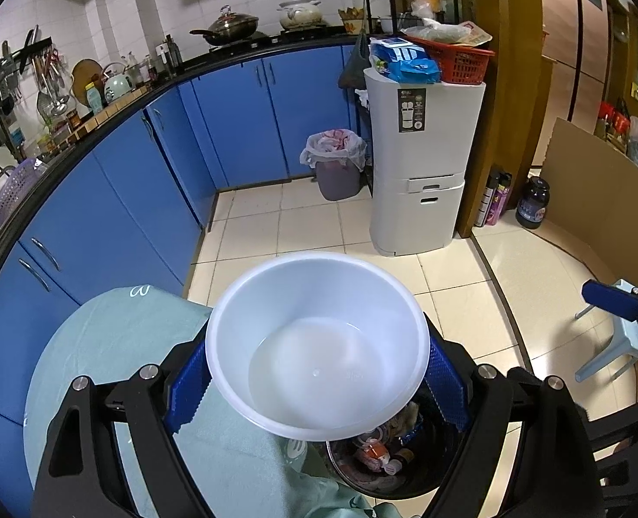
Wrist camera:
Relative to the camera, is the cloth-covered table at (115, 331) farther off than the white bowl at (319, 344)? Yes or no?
yes

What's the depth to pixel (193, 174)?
1.205m

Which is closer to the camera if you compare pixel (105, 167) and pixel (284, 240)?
pixel (105, 167)

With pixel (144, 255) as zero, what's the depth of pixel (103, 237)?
-0.208m

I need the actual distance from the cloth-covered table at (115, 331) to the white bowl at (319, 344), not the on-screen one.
0.354m

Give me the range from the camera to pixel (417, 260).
1.045m

